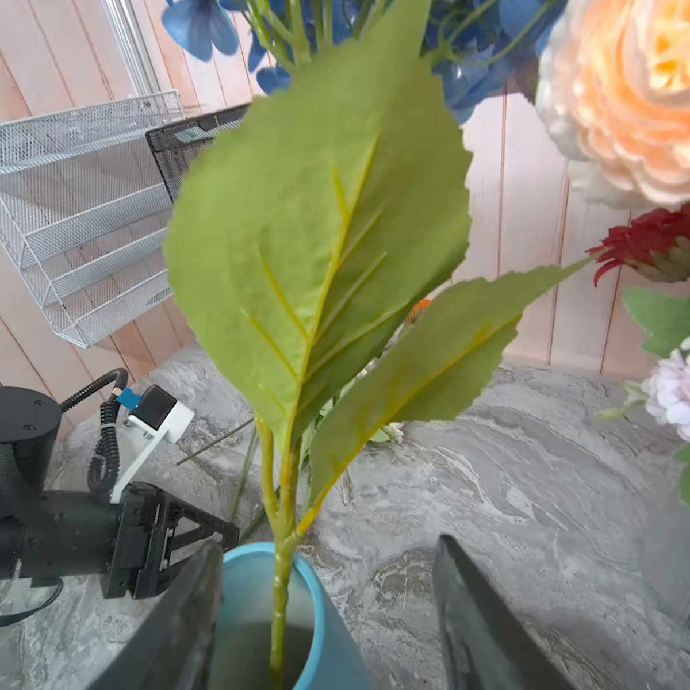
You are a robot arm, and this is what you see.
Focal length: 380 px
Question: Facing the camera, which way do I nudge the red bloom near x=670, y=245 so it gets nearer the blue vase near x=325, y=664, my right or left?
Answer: Right

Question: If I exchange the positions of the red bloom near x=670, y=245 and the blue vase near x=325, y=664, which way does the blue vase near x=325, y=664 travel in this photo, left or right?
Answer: Right

